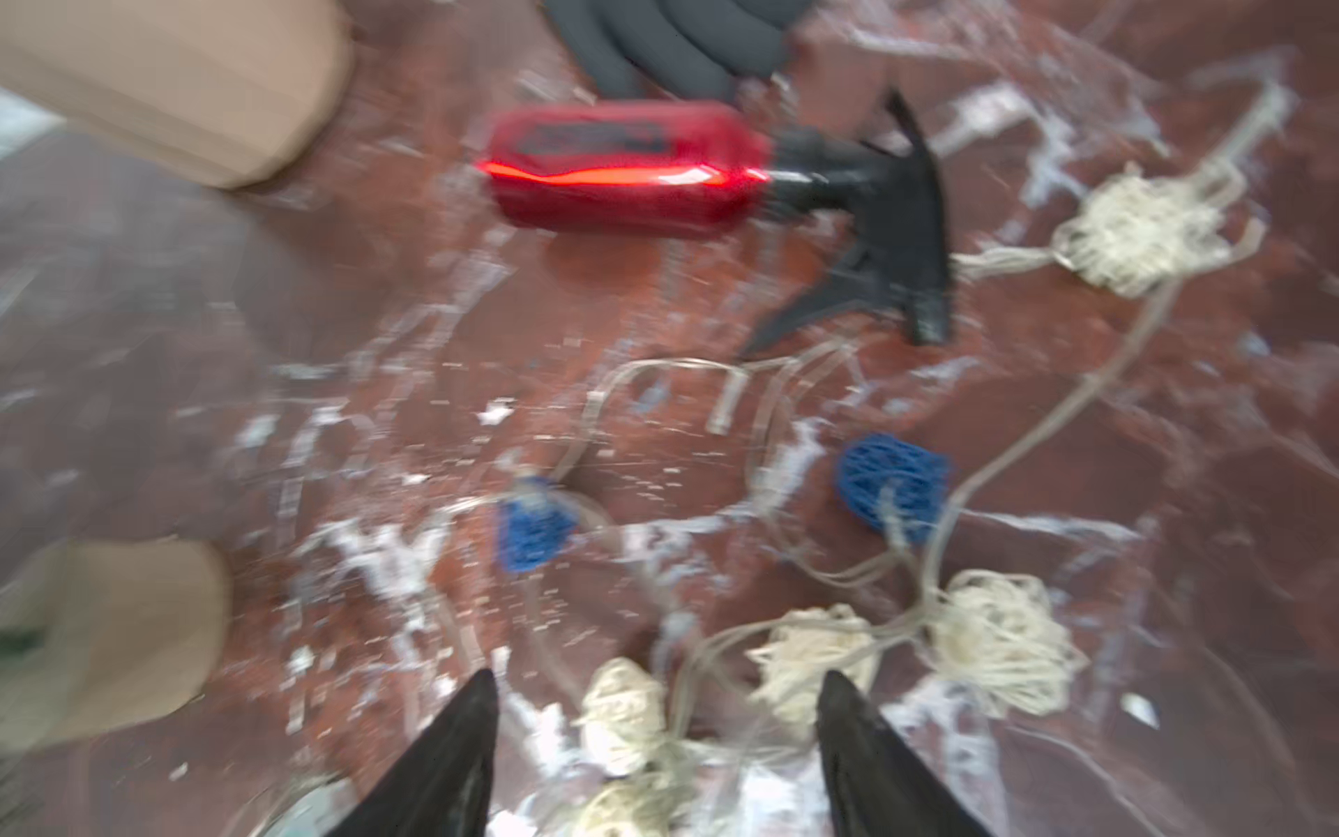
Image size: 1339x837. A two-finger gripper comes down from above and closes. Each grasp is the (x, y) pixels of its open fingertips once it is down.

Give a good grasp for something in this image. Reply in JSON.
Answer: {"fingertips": [[845, 548], [941, 428]]}

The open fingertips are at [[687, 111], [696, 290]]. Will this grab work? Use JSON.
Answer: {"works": true}

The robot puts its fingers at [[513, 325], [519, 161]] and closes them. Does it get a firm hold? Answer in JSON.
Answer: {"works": false, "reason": "off_balance"}

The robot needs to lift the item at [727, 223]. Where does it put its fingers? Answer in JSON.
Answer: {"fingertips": [[759, 112], [759, 290]]}

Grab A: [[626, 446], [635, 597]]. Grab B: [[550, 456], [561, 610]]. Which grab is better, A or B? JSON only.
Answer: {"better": "B", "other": "misses"}

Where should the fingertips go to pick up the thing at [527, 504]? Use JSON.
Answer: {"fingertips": [[511, 490], [600, 570]]}

